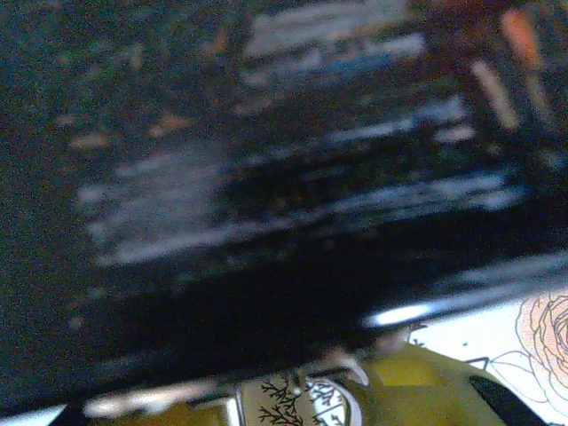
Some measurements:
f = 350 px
[request] Less than 20 centimeters between the lens and the surface at (x=334, y=411)? Return a boolean.
[reply] True
[request] What's the as-the-crow-flies distance from the surface at (x=334, y=411) to the surface at (x=554, y=334)?
[reply] 6 centimeters
[request] Roughly how far is the surface at (x=506, y=326) from the surface at (x=495, y=360) in the actual scene?
[reply] 1 centimeter
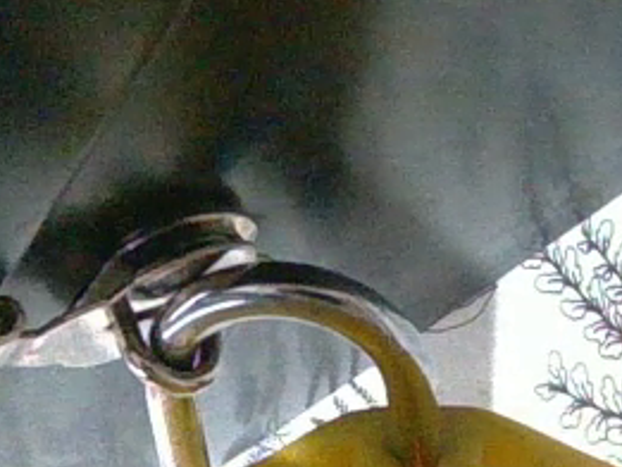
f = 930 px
[request] Less than 20 centimeters between the lens and the surface at (x=563, y=151)? Return a boolean.
[reply] True
[request] What's the as-the-crow-flies distance from the surface at (x=489, y=313) to the surface at (x=585, y=232)?
[reply] 2 centimeters
[request] Roughly how far is the surface at (x=368, y=210) from the surface at (x=563, y=151) in the actual scene?
[reply] 2 centimeters
